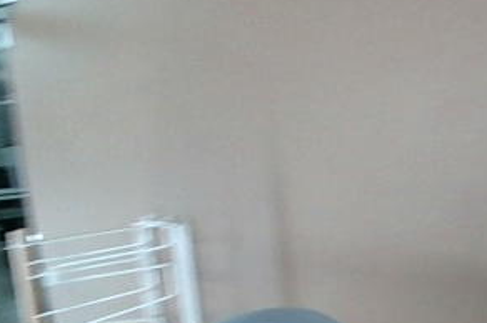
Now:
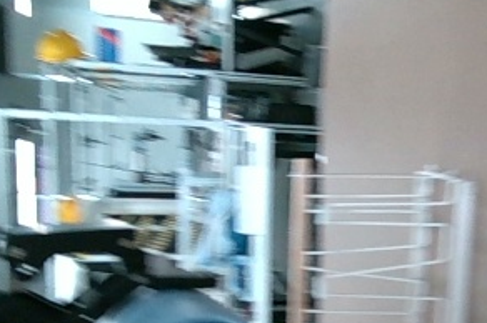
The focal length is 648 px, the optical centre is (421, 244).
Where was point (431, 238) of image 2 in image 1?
[158, 279]
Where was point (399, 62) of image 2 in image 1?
[98, 125]
